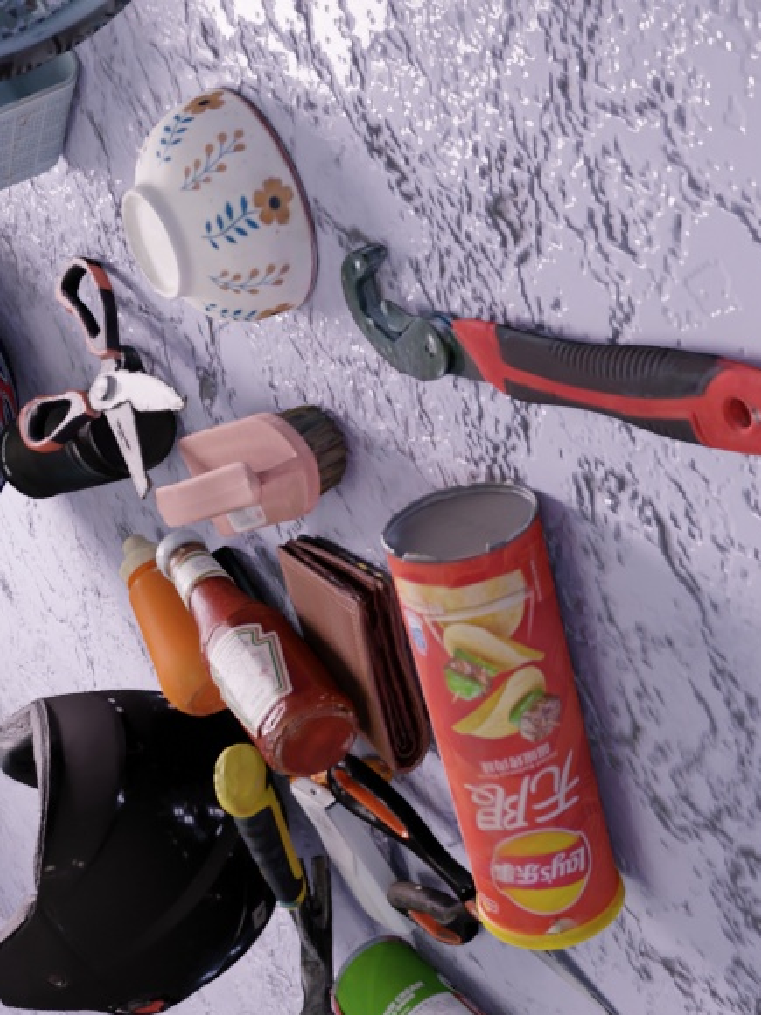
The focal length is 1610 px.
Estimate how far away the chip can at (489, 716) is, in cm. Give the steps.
Opposite edges: (453, 485), (554, 950)
True size across the line of sight ≈ 21.7 cm
Size in pixels = √((554 - 453)² + (950 - 485)²) = 476 px
Depth = focal length × true size / size in pixels = 1610 × 21.7 / 476 = 73.4 cm
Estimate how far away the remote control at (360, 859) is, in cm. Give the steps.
Opposite edges: (314, 781), (404, 938)
True size across the line of sight ≈ 11.9 cm
Size in pixels = √((404 - 314)² + (938 - 781)²) = 181 px
Depth = focal length × true size / size in pixels = 1610 × 11.9 / 181 = 105.9 cm
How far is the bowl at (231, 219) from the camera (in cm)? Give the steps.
Opposite edges: (219, 88), (219, 318)
True size across the line of sight ≈ 11.3 cm
Size in pixels = 318 - 88 = 230 px
Depth = focal length × true size / size in pixels = 1610 × 11.3 / 230 = 79.1 cm
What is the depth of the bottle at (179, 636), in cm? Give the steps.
Opposite edges: (133, 534), (200, 716)
True size across the line of sight ≈ 13.8 cm
Size in pixels = √((200 - 133)² + (716 - 534)²) = 194 px
Depth = focal length × true size / size in pixels = 1610 × 13.8 / 194 = 114.5 cm
